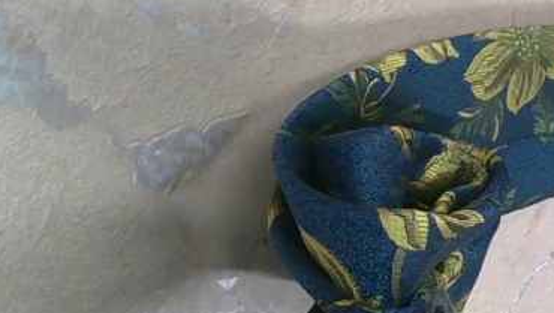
Question: Estimate the real-world distance between pixel 533,65 and pixel 187,253. [inches] Tell me briefly.
Answer: 4.2 in or so.

Question: depth check: pixel 547,149 vs pixel 132,279, which is farther
Tell me briefly.
Answer: Pixel 547,149, by depth.

Question: Farther one, pixel 533,65 or pixel 30,205? Tell me briefly.
Answer: Probably pixel 533,65.

Question: How far does the camera sit from pixel 187,253 in inches? Tell me briefly.
Answer: Pixel 187,253 sits about 6.2 in away.

Question: In this picture, how far from the camera is pixel 196,53 in inches? Tell me briefly.
Answer: 5.9 in or so.

Question: So how far away from us is pixel 238,183 in this picture in inches? Tell me briefly.
Answer: Pixel 238,183 sits about 6.3 in away.

Question: how far pixel 547,149 from pixel 30,205
[inches] Tell me briefly.
Answer: Just about 5.6 in.

